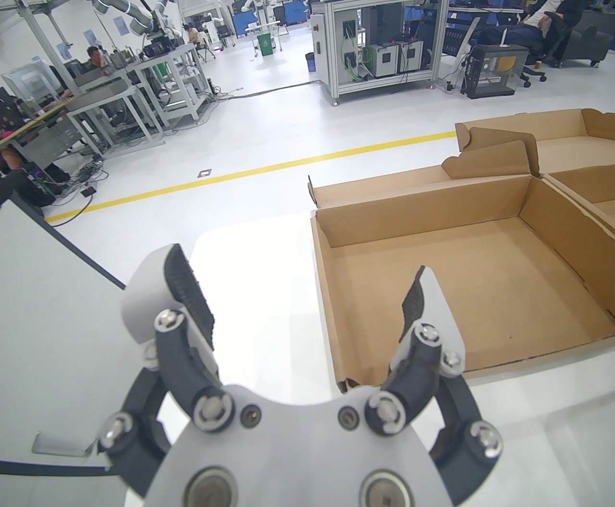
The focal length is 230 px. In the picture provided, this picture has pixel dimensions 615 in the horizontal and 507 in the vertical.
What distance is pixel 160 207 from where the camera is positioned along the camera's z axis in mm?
1988

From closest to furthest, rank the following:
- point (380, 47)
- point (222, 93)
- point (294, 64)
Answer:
point (380, 47) < point (222, 93) < point (294, 64)

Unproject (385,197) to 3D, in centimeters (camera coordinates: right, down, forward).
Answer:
(12.2, -8.6, 32.9)

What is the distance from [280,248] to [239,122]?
3.12 m

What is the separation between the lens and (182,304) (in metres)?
0.09

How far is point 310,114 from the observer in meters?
2.65

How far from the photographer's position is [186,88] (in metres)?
3.02

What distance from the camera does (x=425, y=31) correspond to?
236.9cm

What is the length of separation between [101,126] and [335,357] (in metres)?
4.57

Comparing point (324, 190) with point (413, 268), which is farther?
point (324, 190)

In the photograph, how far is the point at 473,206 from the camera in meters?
0.33

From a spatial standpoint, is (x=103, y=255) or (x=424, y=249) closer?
(x=424, y=249)

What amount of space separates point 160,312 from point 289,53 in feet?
21.18

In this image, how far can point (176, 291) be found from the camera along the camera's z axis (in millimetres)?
93

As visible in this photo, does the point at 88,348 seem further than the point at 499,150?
Yes

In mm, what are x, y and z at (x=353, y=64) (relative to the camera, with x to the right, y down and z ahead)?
(590, -2133, 2444)

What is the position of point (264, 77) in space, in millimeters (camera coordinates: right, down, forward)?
(-653, -3265, 4045)

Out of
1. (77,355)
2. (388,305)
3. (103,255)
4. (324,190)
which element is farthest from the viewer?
(103,255)

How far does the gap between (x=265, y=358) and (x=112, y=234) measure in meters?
2.24

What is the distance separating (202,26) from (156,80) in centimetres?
334.4

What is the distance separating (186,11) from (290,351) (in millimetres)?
7003

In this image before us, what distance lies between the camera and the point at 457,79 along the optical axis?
2.50 metres

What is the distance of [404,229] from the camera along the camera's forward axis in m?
0.35
